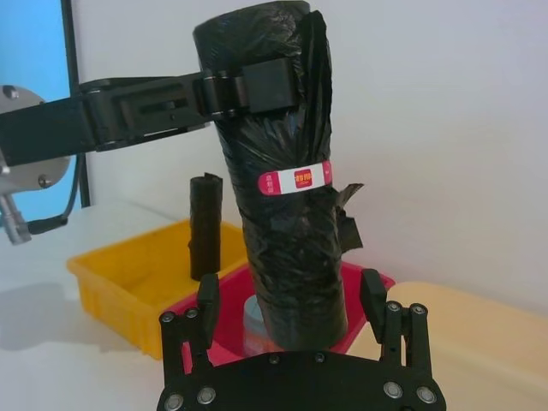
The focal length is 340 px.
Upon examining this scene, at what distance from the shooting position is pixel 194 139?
64.0 cm

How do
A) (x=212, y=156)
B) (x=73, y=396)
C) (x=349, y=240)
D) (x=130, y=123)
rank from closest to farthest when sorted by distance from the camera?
(x=130, y=123), (x=349, y=240), (x=73, y=396), (x=212, y=156)

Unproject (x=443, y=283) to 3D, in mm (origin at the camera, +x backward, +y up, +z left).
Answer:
(-467, -109, -235)

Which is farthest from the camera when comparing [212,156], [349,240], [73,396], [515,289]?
[212,156]

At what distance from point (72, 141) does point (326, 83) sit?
11.2cm

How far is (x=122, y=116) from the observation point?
133 millimetres

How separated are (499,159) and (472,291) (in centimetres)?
17.9

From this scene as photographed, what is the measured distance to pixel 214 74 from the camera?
0.442 ft

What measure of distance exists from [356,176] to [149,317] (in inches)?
13.11

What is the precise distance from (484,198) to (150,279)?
47.7 centimetres

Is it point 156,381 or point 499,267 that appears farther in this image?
point 499,267

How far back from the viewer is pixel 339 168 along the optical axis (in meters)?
0.510

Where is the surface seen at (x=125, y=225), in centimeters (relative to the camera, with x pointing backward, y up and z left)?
(-68.6, -4.1, 30.7)

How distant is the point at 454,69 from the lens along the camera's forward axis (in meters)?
0.398

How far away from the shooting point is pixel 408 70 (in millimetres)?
426

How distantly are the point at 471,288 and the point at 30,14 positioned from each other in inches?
43.85

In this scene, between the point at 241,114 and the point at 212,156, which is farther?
the point at 212,156

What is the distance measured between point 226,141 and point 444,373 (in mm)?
380

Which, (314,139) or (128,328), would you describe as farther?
(128,328)

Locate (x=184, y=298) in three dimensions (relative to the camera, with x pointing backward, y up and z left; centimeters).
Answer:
(-36.2, -10.0, 9.8)

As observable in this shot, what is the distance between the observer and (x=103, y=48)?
74.9cm

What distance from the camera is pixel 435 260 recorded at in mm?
468

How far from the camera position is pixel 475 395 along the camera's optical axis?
0.356 metres
